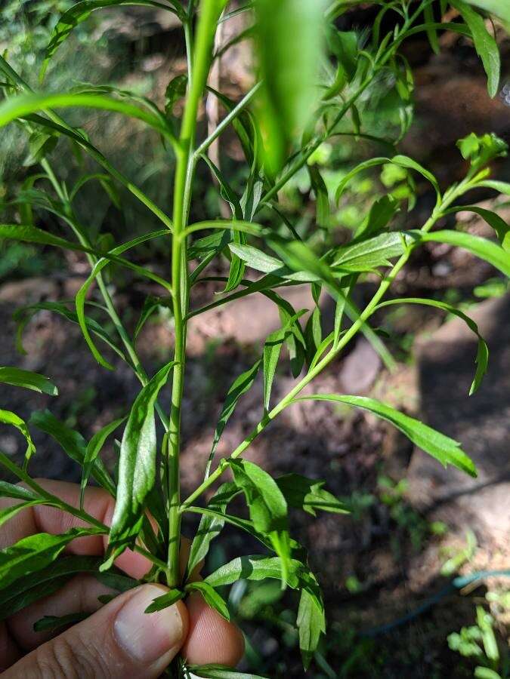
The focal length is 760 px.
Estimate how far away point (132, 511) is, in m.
0.165
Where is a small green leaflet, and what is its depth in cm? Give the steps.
Position in the image: (136, 467)
Edges: (109, 566), (166, 364)
Span in the image = √((166 − 109)² + (566 − 364)²) = 210 px
True span ≈ 4.6 cm
Depth = focal length × true span / span in the image = 760 × 4.6 / 210 = 16.6 cm
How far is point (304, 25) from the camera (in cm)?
10.4
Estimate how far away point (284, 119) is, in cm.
10.8
